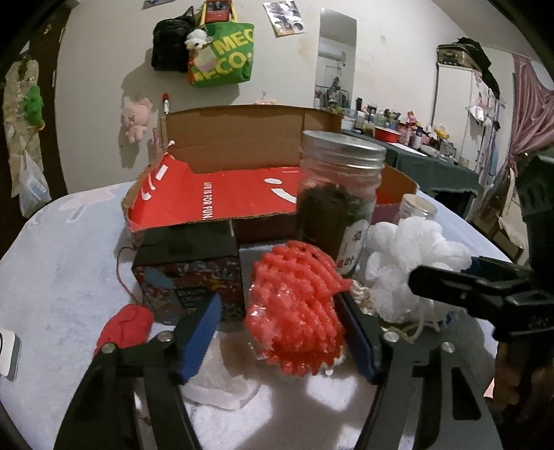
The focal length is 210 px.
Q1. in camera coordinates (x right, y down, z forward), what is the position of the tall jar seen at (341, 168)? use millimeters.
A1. [36, -40, 110]

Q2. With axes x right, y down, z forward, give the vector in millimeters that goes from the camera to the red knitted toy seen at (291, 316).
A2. [6, 33, 88]

